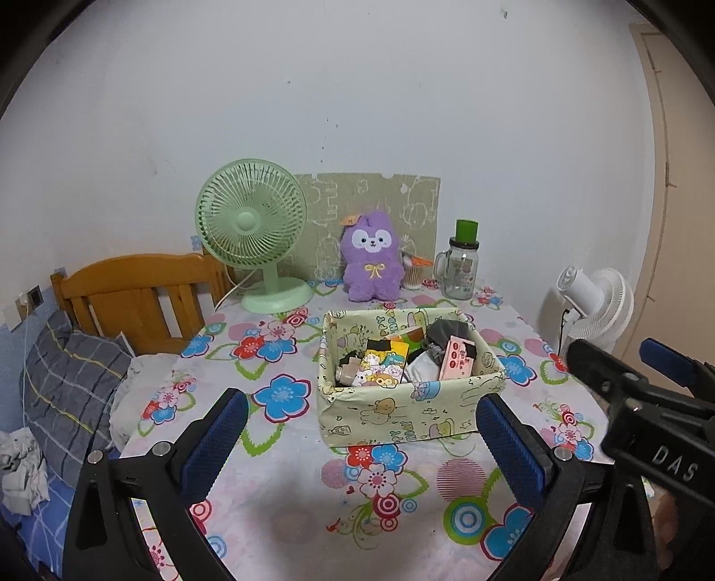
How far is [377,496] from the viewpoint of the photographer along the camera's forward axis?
0.238 metres

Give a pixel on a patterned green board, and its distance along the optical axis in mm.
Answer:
(370, 205), 671 mm

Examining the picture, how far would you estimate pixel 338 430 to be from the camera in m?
0.270

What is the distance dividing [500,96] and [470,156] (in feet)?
0.762

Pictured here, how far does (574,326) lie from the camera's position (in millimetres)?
692

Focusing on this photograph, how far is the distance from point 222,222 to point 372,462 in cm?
45.7

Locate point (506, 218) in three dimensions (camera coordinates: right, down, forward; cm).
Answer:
(43.1, -27.5, 69.7)

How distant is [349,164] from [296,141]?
0.489 ft

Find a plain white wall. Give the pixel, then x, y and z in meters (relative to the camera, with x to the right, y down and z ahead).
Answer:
(358,112), at (-0.006, -0.495, 0.551)

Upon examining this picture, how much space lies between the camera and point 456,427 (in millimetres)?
288

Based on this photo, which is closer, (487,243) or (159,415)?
(159,415)

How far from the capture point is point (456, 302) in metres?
0.632

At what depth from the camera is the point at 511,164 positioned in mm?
618

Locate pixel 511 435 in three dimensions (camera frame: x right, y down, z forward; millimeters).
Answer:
(52, 42, 78)

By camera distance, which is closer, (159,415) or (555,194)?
(159,415)

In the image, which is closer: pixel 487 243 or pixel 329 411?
pixel 329 411

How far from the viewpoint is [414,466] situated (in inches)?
10.61

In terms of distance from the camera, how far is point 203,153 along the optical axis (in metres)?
0.556

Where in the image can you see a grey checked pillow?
(67, 385)

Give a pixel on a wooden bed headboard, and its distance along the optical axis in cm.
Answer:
[134, 295], 68.9 cm

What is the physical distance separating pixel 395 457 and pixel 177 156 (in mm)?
851
